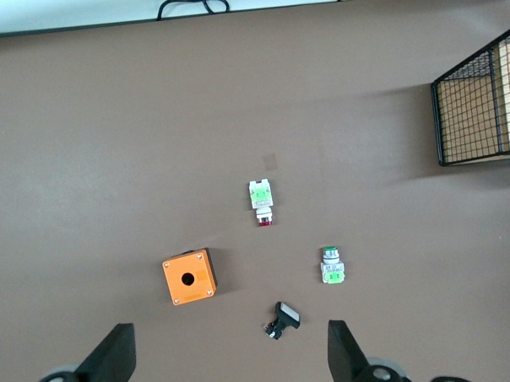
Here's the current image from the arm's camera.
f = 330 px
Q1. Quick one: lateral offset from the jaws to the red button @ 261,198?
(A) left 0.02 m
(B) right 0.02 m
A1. B

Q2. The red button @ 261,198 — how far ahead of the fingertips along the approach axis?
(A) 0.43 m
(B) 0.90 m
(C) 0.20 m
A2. A

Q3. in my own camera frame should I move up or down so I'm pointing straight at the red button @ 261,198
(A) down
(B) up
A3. B

